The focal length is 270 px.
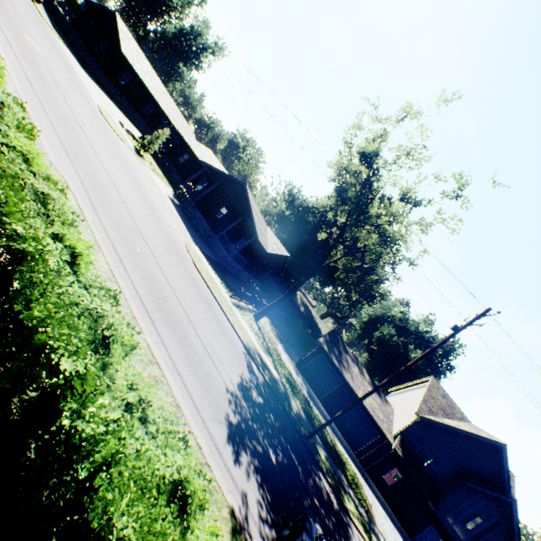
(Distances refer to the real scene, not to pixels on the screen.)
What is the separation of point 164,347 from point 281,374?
507 inches

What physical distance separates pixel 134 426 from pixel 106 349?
46.3 inches

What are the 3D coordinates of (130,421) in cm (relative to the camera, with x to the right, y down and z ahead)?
(-162, 175, 313)

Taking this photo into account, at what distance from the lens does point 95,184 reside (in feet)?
37.2

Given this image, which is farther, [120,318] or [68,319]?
[120,318]

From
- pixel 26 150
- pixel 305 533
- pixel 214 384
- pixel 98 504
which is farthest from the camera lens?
pixel 214 384

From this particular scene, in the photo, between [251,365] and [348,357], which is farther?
[348,357]

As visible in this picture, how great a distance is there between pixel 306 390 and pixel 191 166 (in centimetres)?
3023

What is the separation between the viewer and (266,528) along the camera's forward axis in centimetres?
696

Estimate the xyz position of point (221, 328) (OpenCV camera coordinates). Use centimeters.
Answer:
(-257, 301, 1406)

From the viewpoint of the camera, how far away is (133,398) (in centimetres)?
336

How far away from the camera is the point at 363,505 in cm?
1650

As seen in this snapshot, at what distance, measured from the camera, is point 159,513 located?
2758 mm

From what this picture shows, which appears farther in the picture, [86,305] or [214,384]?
[214,384]

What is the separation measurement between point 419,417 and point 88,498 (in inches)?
1143

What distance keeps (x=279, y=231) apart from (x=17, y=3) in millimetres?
41264

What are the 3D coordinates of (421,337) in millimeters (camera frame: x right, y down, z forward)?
(35351, 15745, 63375)

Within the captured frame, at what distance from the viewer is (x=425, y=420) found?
80.1 feet

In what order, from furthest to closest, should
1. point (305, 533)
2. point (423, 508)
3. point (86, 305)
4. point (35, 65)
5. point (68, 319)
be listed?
point (423, 508) → point (35, 65) → point (305, 533) → point (86, 305) → point (68, 319)

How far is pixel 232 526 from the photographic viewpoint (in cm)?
582

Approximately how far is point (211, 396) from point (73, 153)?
11411 millimetres

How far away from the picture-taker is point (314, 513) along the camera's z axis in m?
9.97

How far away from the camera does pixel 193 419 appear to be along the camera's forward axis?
23.6 ft
